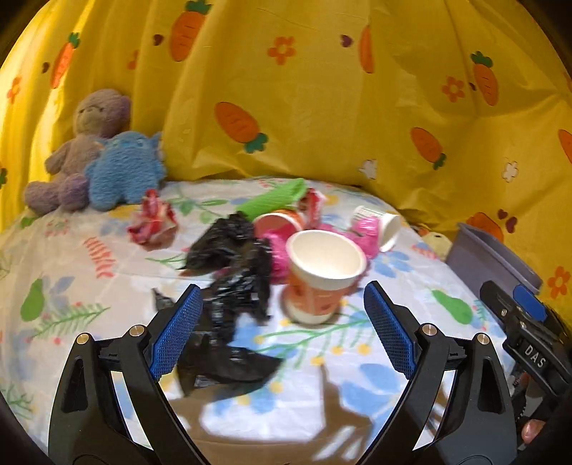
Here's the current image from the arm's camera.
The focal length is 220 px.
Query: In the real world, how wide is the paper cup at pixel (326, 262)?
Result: 5.8 cm
